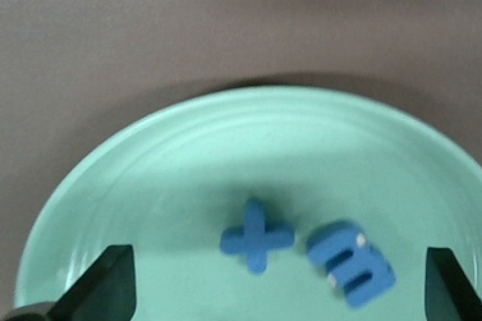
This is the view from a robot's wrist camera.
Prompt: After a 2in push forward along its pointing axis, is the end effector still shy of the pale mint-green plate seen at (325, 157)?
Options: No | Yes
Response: No

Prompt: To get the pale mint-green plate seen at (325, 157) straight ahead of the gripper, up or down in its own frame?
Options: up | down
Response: up

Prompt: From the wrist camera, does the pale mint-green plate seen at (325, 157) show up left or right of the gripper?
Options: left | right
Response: right

